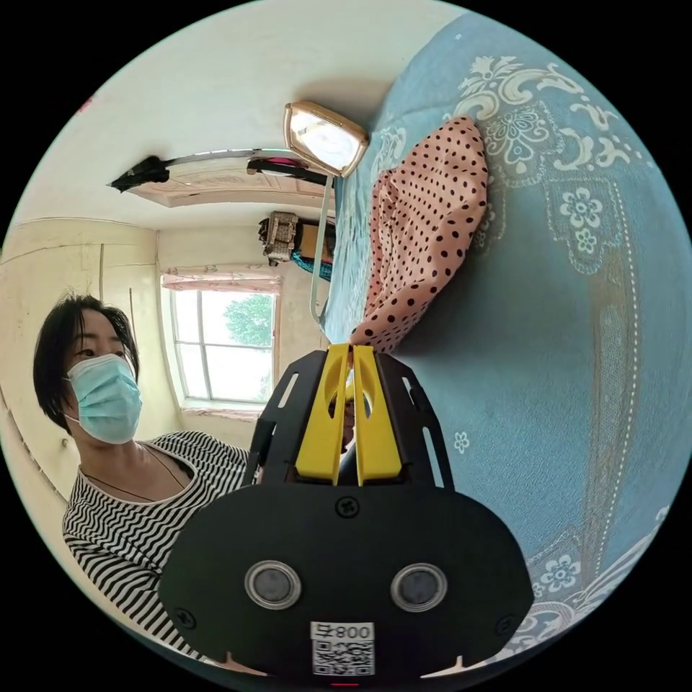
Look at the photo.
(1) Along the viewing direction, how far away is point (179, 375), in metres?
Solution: 3.32 meters
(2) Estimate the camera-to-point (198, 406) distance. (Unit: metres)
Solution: 3.43 meters
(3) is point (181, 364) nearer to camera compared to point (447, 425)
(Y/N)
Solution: N
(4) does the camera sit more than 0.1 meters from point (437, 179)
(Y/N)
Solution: Y
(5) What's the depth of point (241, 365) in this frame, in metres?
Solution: 3.48 meters
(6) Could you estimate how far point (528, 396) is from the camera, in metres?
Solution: 0.12 meters
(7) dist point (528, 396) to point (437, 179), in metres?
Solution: 0.26 meters
